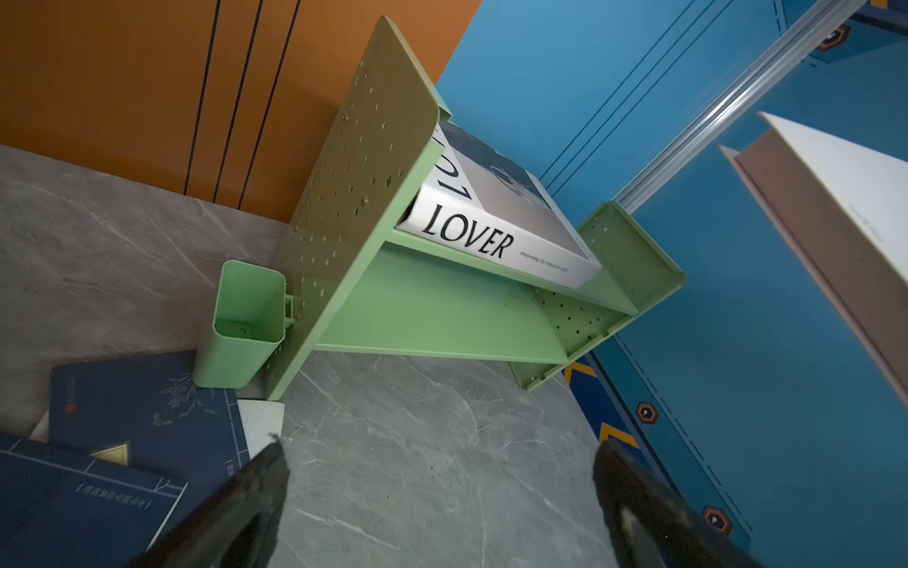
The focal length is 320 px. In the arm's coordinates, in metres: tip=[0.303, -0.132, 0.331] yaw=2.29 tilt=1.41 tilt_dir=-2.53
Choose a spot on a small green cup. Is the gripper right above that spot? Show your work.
Small green cup: at (253, 306)
Where the gripper would land: below the picture
Offset right in the picture ≈ -0.089 m
Offset up in the picture ≈ 0.244 m
Picture right, in the arm's axes = (cos(yaw), sin(yaw)) = (cos(2.29), sin(2.29)) = (-0.659, 0.752)
Picture up, in the arm's axes = (-sin(yaw), cos(yaw)) = (-0.752, -0.659)
Move = offset right × picture right + offset up × picture up = -0.089 × (-0.659, 0.752) + 0.244 × (-0.752, -0.659) = (-0.125, -0.228) m
Target = tip + move = (0.303, -0.132) + (-0.125, -0.228) = (0.178, -0.360) m
Length of the move = √((-0.125)² + (-0.228)²) = 0.260 m
Lined up (within 0.02 m)? 0.260 ≥ 0.02, so no
